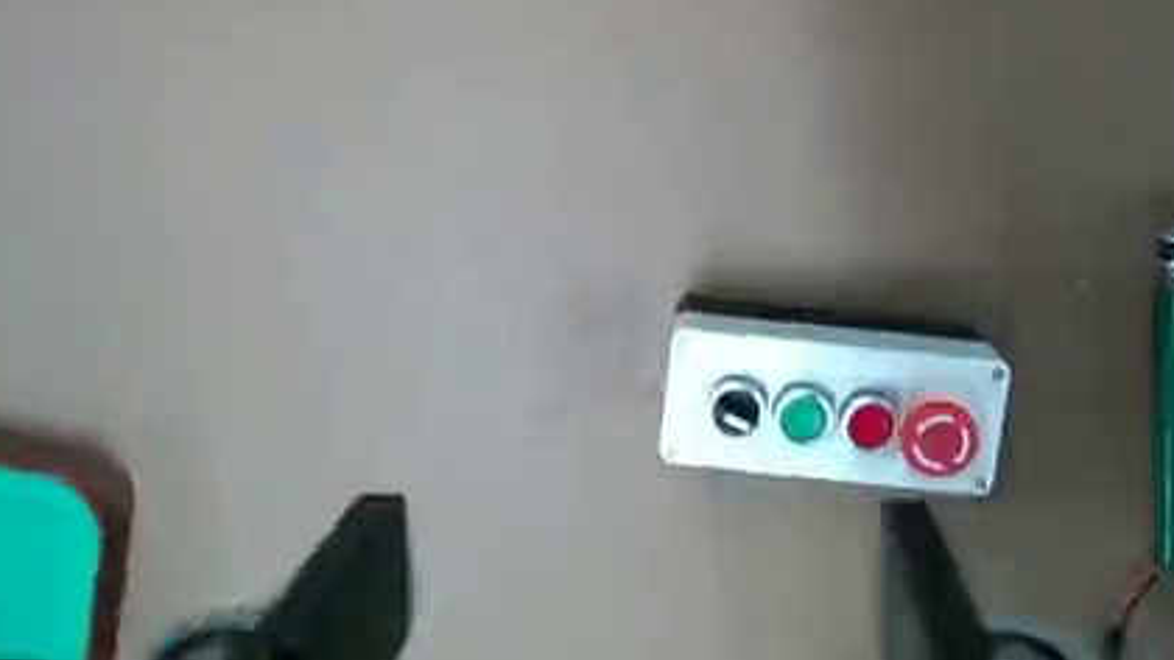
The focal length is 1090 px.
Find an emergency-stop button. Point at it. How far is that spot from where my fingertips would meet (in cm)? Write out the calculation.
Where the fingertips would meet: at (648, 535), depth ≈ 15.6 cm
Emergency-stop button: at (940, 434), depth ≈ 52.6 cm
Ahead = object depth − fingertip depth = 52.6 − 15.6 = 37.0 cm
Right of the fingertips ≈ 12.2 cm
Down from the fingertips ≈ 7.1 cm
Total distance = √(ahead² + right² + down²) = √(37.0² + 12.2² + 7.1²) = 39.6 cm
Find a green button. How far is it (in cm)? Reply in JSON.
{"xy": [803, 418], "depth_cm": 53.5}
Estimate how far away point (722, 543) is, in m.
0.627
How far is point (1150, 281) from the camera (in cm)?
60.2
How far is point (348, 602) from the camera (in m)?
0.122
